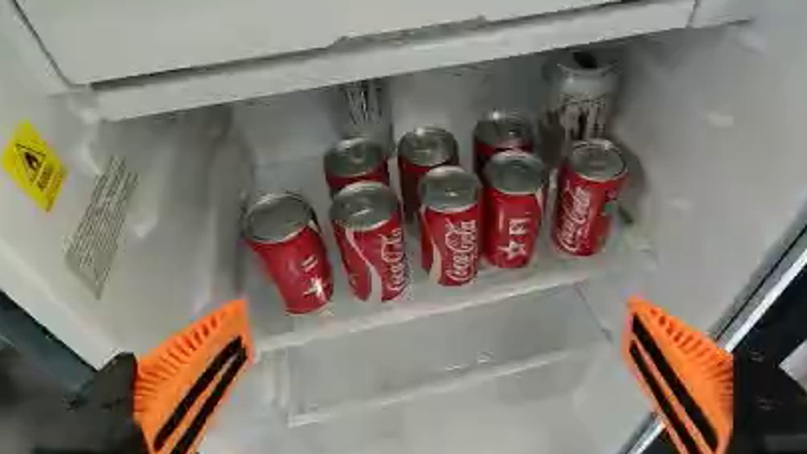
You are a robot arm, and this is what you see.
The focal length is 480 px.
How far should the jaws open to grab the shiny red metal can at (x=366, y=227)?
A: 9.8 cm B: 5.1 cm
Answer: B: 5.1 cm
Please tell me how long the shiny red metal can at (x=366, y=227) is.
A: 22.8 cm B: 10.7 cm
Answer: B: 10.7 cm
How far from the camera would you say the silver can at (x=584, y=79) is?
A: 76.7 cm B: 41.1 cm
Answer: B: 41.1 cm
